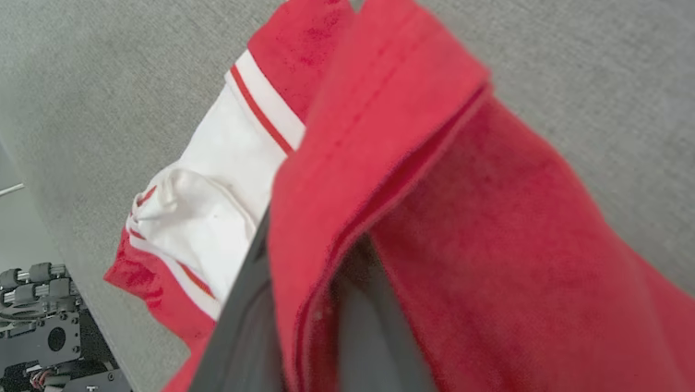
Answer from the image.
(1) Tell me how much more distant point (96, 373) is than point (143, 78).
Solution: 23.5 centimeters.
(2) Given point (694, 67) and point (132, 351), return the one farther from the camera.
Solution: Point (132, 351).
(3) Which is farther away in this picture, point (634, 63) or point (123, 202)?
Solution: Point (123, 202).
(4) What's the 3D distance point (96, 373) to point (594, 149)?
Solution: 53.1 centimeters.
(5) How far is point (123, 202) located from point (634, 63)?
Solution: 25.1 centimeters.
